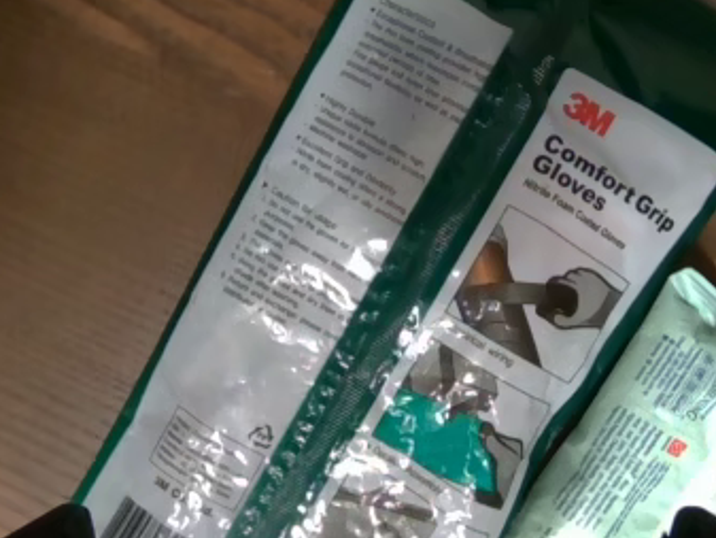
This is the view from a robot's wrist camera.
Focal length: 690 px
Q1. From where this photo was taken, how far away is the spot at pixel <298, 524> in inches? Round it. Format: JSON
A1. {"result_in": 9}

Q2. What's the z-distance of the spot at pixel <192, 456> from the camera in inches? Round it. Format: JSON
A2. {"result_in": 9}

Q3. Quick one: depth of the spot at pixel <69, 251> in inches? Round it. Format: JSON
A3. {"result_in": 10}

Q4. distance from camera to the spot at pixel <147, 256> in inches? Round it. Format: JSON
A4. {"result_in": 9}

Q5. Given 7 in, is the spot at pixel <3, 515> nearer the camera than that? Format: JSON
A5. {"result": false}

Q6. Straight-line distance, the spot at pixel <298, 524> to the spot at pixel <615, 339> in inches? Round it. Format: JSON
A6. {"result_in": 5}

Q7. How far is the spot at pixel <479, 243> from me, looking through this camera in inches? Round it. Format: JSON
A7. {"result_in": 8}

